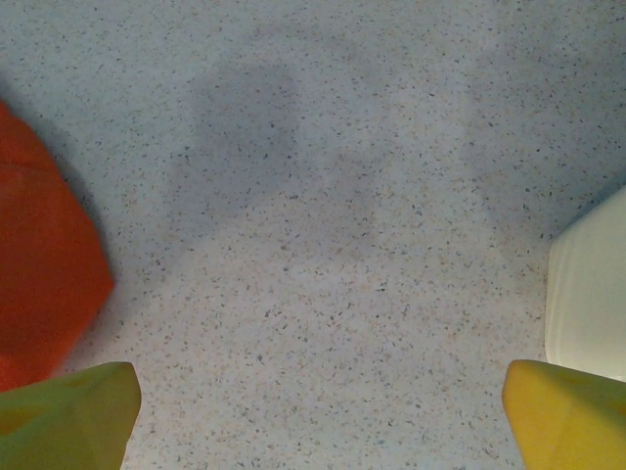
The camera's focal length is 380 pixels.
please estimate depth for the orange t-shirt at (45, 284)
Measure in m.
0.277 m
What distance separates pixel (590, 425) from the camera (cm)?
6.6 cm
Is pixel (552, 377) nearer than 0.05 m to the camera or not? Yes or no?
no
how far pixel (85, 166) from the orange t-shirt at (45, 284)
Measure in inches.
4.5 in
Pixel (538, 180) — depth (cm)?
30.9 cm
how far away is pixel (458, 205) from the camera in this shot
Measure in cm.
30.5 cm
